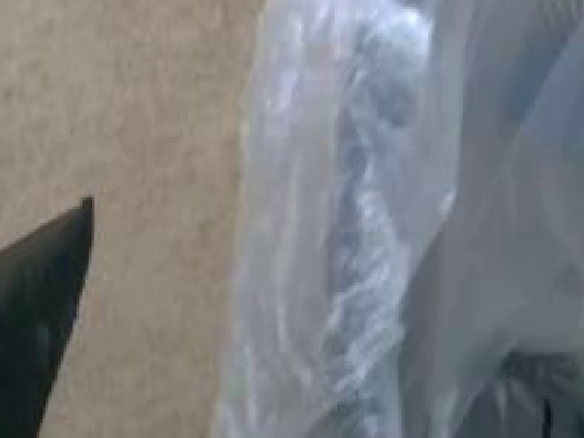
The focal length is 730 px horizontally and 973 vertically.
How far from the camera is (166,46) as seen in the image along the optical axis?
407 millimetres

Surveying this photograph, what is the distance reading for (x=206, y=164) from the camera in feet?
1.263

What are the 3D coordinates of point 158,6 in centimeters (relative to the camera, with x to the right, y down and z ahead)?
(-7.4, -9.0, 41.5)

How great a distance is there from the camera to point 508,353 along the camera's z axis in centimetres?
33.0

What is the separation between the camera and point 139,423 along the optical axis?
338 millimetres

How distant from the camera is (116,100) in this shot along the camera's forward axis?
0.396 m

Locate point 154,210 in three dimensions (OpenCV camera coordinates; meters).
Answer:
(-0.069, -0.003, 0.376)

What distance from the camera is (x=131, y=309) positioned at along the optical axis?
35.6 centimetres

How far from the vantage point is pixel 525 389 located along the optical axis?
1.115 ft

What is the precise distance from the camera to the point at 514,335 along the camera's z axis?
318 millimetres

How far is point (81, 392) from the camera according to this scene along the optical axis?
1.119 feet
